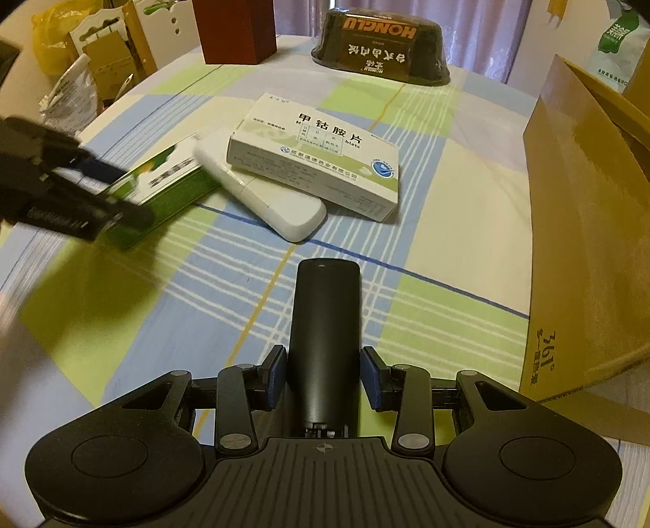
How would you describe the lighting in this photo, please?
Bright, with soft shadows
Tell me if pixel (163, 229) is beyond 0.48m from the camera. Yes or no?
no
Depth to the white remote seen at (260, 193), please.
0.198m
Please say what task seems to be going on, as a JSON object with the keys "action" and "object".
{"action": "grasping", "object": "long black object between the gripper's fingers"}
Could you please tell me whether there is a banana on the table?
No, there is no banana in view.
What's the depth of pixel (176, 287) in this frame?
0.189m
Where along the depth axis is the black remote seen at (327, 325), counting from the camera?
0.142m
